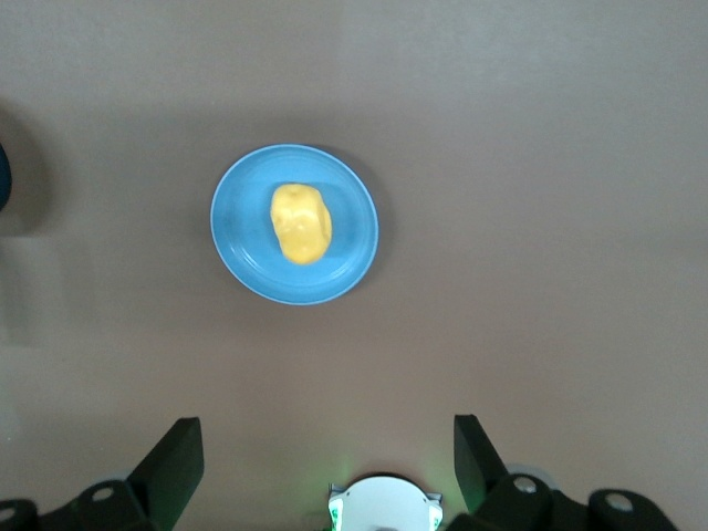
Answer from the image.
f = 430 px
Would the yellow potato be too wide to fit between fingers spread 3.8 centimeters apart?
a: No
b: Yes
b

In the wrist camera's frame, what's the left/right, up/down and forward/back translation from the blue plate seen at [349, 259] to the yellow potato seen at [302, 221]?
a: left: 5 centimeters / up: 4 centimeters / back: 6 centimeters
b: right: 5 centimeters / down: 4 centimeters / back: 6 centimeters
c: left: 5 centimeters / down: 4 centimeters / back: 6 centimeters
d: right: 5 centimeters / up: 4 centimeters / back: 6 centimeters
a

